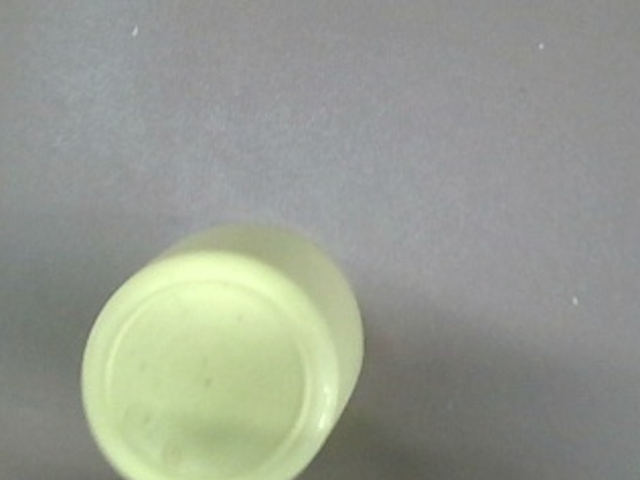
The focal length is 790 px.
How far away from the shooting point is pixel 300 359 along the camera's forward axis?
6.61 inches

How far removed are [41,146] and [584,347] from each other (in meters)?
0.18

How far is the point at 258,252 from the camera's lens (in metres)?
0.18

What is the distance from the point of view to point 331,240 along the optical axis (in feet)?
0.82

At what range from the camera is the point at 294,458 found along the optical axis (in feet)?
0.56

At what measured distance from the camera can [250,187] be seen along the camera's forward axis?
9.89 inches

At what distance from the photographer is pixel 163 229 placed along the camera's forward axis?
0.25m

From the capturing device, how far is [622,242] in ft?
0.82

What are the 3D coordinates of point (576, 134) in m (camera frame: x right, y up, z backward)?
(0.083, 0.034, -0.252)

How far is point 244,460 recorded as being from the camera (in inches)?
6.62

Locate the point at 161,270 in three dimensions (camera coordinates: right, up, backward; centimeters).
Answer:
(-3.4, -0.7, -17.0)

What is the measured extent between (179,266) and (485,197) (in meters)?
0.12

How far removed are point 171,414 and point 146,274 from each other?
0.03 meters

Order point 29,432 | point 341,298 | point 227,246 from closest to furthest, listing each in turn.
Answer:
point 227,246 → point 341,298 → point 29,432

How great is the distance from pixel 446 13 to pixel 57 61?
12.7cm

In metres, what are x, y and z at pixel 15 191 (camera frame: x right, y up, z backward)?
(-0.098, 0.016, -0.251)

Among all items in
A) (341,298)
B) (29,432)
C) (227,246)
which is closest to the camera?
(227,246)

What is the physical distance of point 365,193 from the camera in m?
0.25

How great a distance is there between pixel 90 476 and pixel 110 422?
9.2cm

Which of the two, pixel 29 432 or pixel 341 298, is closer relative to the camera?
pixel 341 298

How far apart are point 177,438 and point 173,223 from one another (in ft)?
0.32

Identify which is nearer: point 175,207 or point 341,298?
point 341,298

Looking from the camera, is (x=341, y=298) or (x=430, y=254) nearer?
(x=341, y=298)
